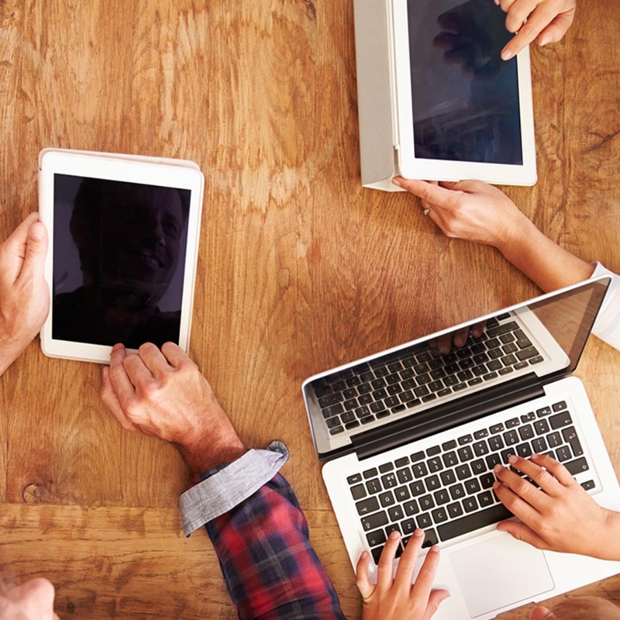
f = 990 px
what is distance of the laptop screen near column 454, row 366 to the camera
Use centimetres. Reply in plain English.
It's roughly 104.3 cm from the lens.
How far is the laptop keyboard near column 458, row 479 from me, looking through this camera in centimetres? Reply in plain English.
It's about 109.6 cm away.
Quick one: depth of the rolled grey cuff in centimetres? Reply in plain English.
The rolled grey cuff sits about 105.7 cm away.
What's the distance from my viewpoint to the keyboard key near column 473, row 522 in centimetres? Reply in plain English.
109.5 cm, roughly.
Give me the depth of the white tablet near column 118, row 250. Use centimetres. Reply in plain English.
About 105.5 cm from the camera.
